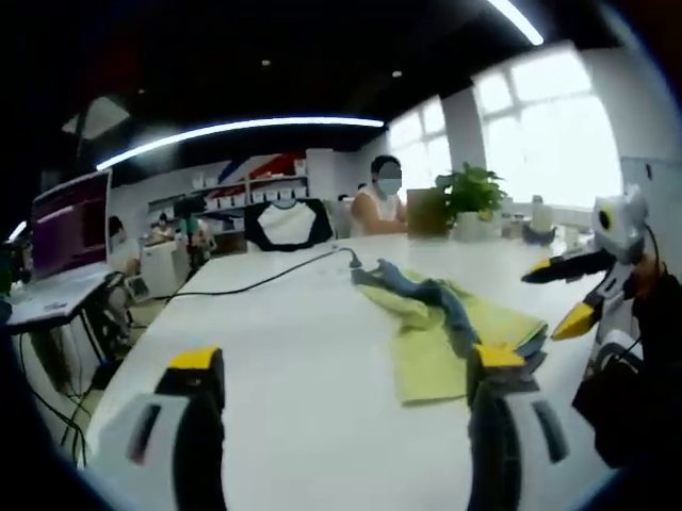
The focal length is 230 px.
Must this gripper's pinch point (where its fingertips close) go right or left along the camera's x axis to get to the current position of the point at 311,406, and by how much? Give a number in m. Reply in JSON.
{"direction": "left", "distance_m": 0.031}

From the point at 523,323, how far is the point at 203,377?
36.4cm

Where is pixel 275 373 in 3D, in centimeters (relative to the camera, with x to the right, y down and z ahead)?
(-8.3, 14.0, 22.0)

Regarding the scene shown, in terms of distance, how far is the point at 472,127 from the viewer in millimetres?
2233

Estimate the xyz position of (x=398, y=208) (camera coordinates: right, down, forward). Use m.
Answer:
(0.356, -0.310, 1.516)

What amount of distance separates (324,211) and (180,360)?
1233 millimetres

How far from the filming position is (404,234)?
119.8 cm

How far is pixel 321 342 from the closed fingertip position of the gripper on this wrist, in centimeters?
17.8

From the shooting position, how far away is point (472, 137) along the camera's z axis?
7.532 ft

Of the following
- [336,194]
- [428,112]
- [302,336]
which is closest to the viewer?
[302,336]

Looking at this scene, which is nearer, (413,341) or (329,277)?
(413,341)

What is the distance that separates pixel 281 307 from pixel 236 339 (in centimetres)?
12.5

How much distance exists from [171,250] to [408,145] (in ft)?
14.618

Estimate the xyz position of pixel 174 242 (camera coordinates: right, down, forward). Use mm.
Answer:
(-2863, -166, 2866)

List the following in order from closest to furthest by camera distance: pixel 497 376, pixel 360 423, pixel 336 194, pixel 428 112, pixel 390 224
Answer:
pixel 497 376 < pixel 360 423 < pixel 390 224 < pixel 428 112 < pixel 336 194

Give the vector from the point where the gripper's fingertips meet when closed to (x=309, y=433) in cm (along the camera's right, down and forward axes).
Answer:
(-2.9, 10.1, 1.3)

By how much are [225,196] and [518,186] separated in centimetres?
544.1

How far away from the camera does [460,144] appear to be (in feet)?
8.211

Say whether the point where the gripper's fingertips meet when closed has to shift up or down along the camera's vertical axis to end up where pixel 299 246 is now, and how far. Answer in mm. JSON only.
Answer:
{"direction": "up", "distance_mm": 79}

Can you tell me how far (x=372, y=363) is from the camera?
23.1 centimetres

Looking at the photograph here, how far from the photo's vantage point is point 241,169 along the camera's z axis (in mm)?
4649

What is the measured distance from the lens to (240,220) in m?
4.640

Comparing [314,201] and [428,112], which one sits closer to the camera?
[314,201]

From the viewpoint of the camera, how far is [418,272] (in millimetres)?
547

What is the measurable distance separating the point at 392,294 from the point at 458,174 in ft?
2.709

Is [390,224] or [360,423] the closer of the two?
[360,423]

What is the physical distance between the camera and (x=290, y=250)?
1017mm
